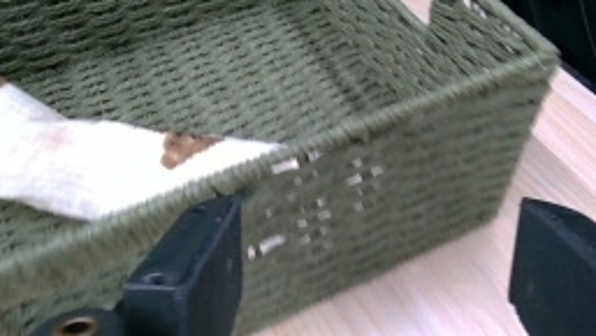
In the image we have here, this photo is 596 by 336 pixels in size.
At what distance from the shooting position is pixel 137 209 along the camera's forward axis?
0.542ft

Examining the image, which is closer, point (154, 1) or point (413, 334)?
point (413, 334)

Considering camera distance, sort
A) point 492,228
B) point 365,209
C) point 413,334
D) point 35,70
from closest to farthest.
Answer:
1. point 365,209
2. point 413,334
3. point 492,228
4. point 35,70

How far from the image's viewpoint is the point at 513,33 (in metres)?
0.226

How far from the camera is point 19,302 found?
163 millimetres

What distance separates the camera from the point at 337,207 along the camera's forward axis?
211 millimetres

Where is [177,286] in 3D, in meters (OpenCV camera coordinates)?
(-0.016, 0.016, 0.069)

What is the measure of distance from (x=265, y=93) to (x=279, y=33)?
71 mm

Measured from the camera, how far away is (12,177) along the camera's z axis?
11.75 inches

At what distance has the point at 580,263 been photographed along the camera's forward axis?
76 millimetres

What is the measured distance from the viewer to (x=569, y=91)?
361mm

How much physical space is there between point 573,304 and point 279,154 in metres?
0.114

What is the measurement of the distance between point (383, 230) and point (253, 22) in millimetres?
247

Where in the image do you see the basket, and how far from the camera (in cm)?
[395, 137], 19.7 cm

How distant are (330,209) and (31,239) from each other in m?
0.191

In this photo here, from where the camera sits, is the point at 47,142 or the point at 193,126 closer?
the point at 47,142

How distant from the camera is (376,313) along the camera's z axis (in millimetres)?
262

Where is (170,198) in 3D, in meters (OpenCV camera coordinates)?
(-0.041, 0.010, 0.167)
